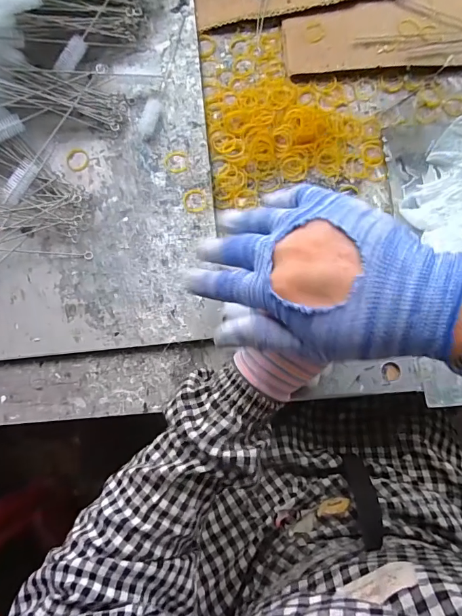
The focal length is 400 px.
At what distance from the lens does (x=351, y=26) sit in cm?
50.9

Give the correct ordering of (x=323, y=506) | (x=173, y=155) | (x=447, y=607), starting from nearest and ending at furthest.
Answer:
1. (x=447, y=607)
2. (x=323, y=506)
3. (x=173, y=155)

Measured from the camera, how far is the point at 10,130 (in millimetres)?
464

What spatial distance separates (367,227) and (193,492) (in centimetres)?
22.4

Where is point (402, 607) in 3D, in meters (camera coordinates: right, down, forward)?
(0.117, 0.203, 0.264)

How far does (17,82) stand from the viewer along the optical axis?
1.527 feet

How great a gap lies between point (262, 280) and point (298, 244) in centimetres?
3.1

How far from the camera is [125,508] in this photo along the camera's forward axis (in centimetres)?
29.3

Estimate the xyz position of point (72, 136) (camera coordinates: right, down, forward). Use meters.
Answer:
(-0.196, -0.212, 0.499)

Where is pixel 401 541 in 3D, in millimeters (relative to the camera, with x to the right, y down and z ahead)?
(177, 241, 404)

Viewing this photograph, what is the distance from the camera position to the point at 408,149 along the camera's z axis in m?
0.49

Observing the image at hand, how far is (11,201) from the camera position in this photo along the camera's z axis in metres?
0.46

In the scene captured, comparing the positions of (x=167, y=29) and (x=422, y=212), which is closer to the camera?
(x=422, y=212)

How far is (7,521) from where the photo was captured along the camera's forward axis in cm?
83.0

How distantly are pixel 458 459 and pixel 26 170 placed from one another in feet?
2.07

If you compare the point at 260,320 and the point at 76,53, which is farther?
the point at 76,53

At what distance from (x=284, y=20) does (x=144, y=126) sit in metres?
0.23

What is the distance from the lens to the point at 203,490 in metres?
0.30

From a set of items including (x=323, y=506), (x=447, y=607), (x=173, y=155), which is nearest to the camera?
(x=447, y=607)

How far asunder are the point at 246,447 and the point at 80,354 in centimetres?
25.0

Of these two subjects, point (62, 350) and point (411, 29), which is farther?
point (411, 29)

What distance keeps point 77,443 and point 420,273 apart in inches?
40.58

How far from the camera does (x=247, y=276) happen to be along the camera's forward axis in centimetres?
25.6
